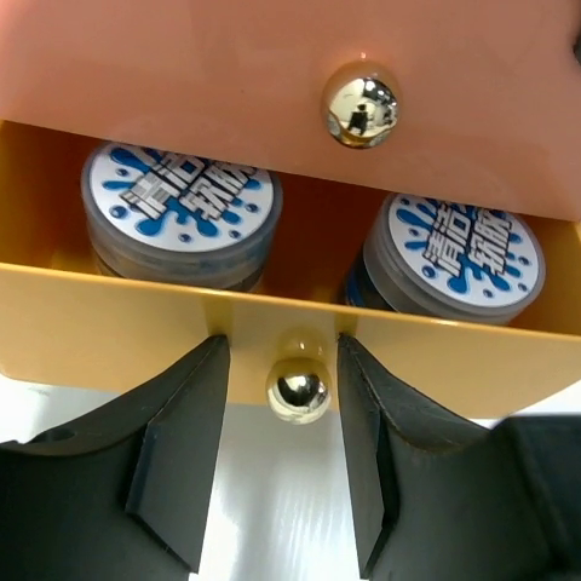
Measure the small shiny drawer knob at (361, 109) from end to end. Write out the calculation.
Physical span ≈ 2.2 cm
Endpoints: (361, 62), (361, 148)
Span in pixels = 148 − 62 = 86 px
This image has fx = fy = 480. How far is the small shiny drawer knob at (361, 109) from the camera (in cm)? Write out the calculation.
Distance from the camera = focal length × physical span / span in pixels = 480 × 2.2 / 86 = 12.3 cm
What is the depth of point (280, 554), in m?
0.255
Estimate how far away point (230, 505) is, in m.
0.263
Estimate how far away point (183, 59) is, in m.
0.127
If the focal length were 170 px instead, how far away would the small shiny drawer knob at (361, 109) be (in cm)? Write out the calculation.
Distance from the camera = focal length × physical span / span in pixels = 170 × 2.2 / 86 = 4.3 cm
